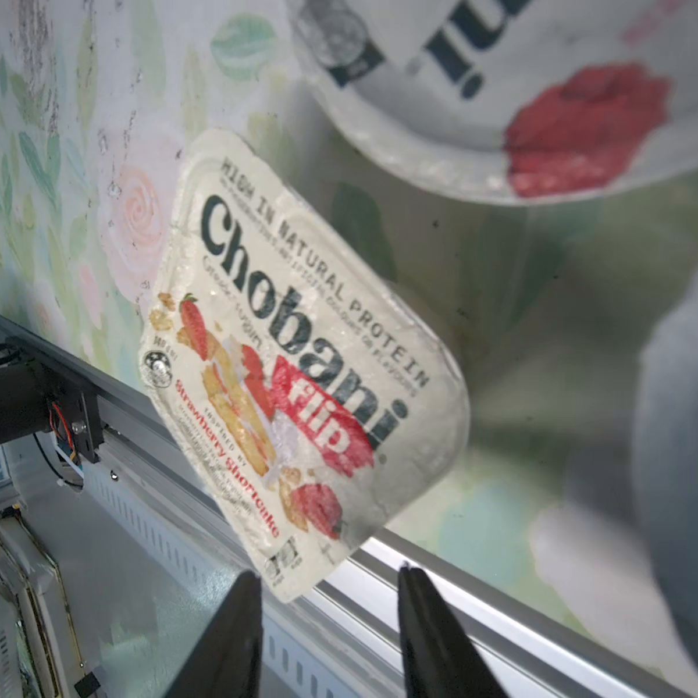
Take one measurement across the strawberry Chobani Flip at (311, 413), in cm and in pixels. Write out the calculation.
Physical size ≈ 10.5 cm
Endpoints: (168, 247), (396, 512)
Size in pixels = √((396 − 168)² + (512 − 247)²) = 350 px
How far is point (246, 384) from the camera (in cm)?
12.2
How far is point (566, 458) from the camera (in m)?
0.109
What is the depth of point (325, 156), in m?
0.135
